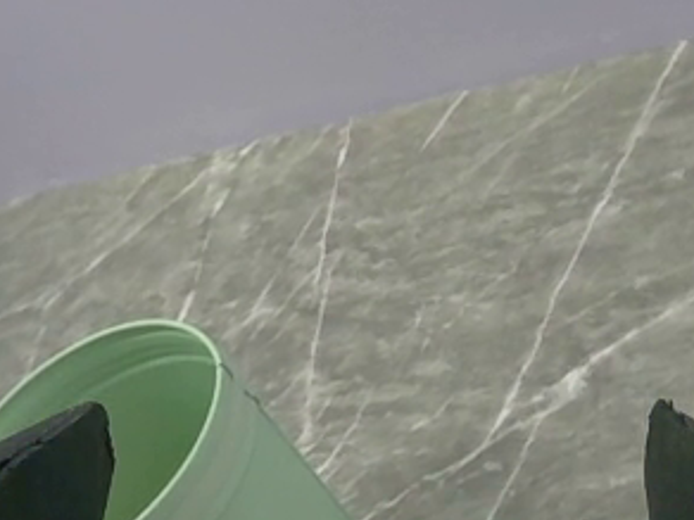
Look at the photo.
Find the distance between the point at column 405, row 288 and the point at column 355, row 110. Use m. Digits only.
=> 0.219
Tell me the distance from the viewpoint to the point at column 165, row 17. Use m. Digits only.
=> 0.709
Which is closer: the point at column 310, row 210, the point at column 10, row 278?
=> point at column 310, row 210
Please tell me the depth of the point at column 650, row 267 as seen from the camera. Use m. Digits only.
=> 0.458
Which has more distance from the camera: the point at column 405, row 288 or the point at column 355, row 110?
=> point at column 355, row 110
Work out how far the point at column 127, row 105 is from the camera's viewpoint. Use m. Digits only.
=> 0.777
